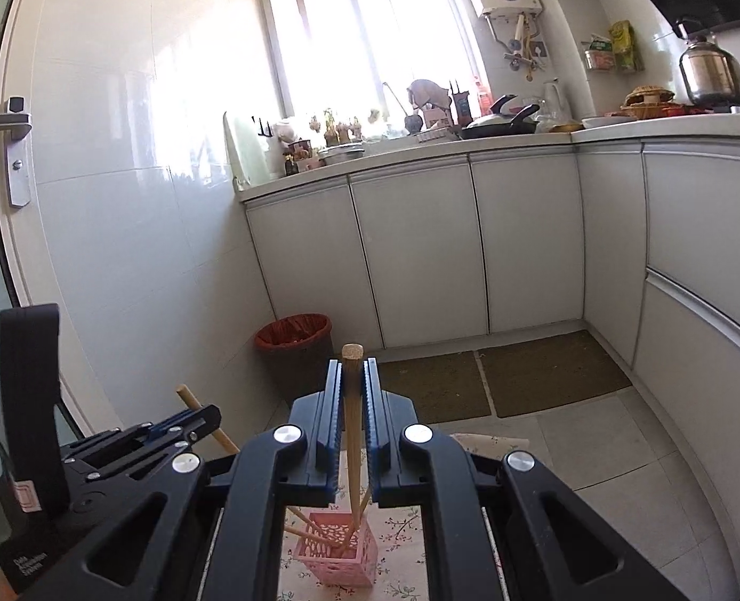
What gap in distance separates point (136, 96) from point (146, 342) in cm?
63.6

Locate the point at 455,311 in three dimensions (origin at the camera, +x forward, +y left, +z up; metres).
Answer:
(1.171, -0.312, -0.043)

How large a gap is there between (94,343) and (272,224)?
2.538 feet

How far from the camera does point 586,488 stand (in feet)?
1.85

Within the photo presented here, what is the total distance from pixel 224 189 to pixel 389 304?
0.71 meters

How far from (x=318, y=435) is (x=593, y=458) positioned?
2.925ft

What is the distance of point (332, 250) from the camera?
1134 mm

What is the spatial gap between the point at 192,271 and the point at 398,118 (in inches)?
49.74

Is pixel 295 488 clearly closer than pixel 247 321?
Yes

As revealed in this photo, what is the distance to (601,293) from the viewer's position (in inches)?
36.67

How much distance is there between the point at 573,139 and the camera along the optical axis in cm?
84.6

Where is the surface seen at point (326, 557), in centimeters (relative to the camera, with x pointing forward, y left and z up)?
(32.1, 5.0, -32.8)

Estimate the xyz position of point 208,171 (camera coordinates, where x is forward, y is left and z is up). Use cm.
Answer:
(90.6, 51.5, 41.4)

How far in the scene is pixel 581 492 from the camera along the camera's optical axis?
558 millimetres

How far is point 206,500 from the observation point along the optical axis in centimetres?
6.5

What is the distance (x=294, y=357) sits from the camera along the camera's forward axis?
3.187 ft

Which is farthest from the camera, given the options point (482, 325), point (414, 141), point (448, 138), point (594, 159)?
point (414, 141)

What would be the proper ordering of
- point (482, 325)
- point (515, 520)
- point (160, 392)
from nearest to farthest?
point (515, 520), point (160, 392), point (482, 325)

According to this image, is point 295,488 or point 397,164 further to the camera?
point 397,164

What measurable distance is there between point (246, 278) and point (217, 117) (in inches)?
23.95

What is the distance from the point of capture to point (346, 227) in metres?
1.10

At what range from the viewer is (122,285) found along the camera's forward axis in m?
0.56

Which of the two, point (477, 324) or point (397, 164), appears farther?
point (477, 324)
